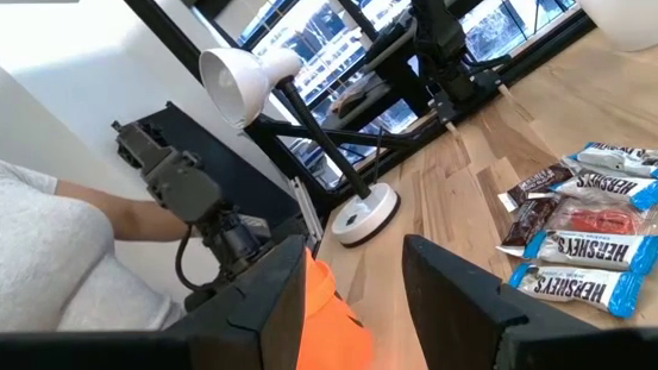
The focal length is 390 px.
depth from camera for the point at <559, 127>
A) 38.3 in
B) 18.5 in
B

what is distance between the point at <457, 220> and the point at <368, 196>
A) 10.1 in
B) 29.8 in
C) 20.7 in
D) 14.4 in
A

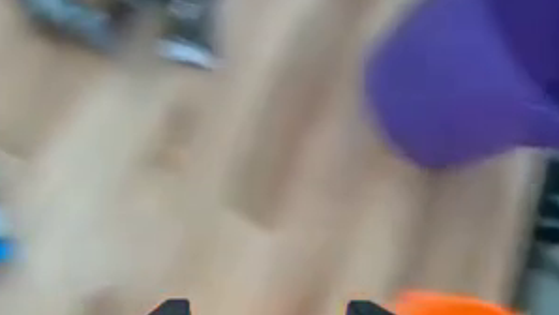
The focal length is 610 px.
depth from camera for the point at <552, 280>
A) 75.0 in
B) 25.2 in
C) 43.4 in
A

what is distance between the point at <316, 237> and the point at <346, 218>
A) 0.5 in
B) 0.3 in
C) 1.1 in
C

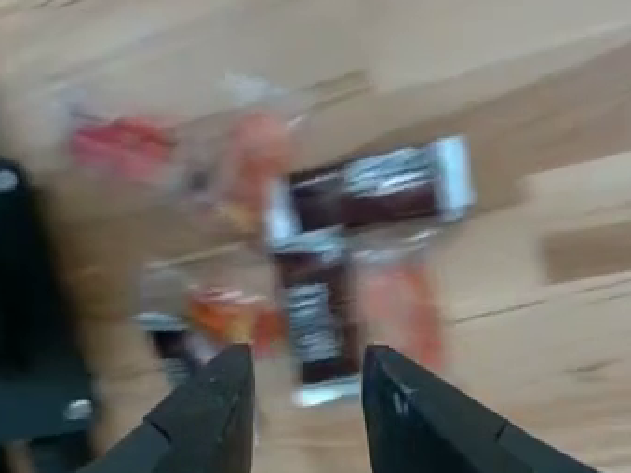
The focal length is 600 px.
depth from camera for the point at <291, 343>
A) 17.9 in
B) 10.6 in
B

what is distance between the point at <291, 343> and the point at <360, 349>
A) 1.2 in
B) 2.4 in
A

